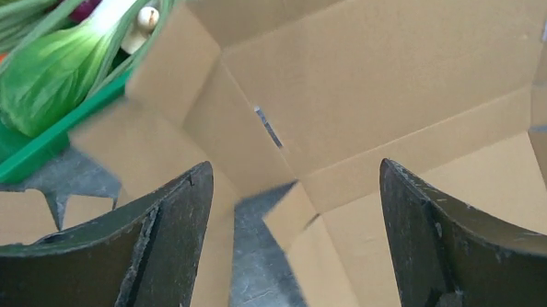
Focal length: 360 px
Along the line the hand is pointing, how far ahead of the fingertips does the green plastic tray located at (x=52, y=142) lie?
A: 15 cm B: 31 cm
A

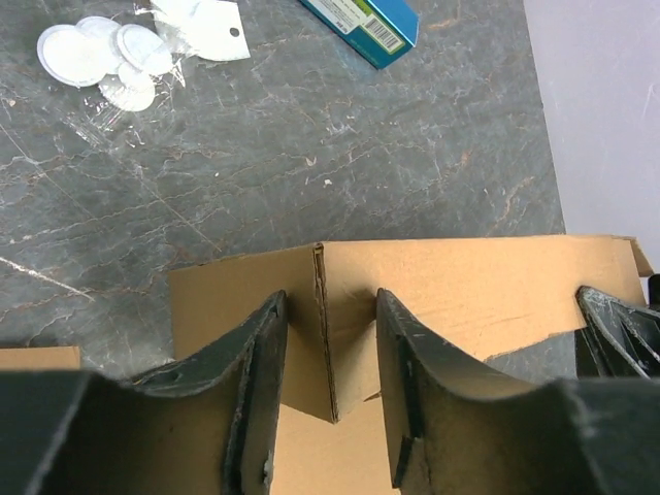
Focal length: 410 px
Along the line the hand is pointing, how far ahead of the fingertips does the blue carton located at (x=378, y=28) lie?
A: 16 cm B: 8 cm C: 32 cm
C

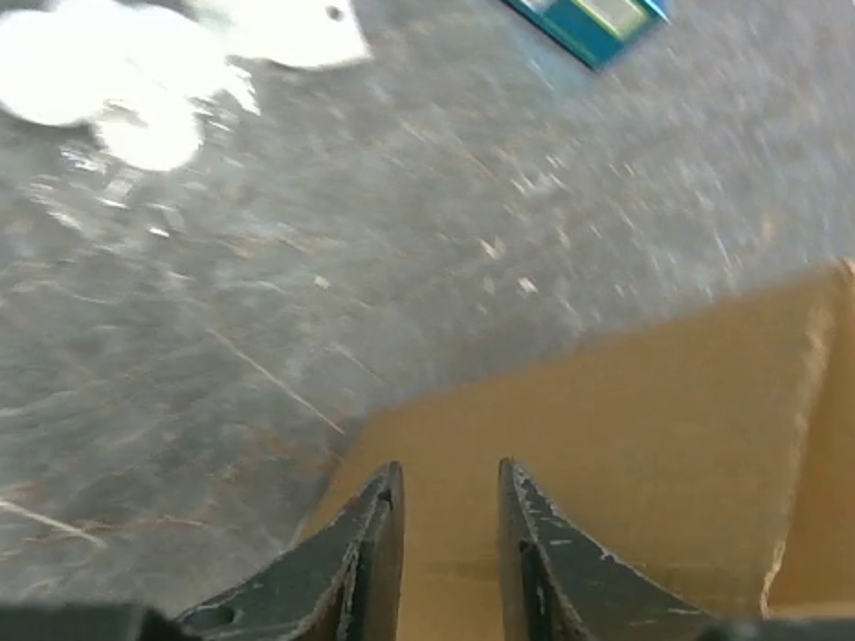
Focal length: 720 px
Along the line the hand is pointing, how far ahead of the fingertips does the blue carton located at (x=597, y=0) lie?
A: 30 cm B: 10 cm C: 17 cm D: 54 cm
A

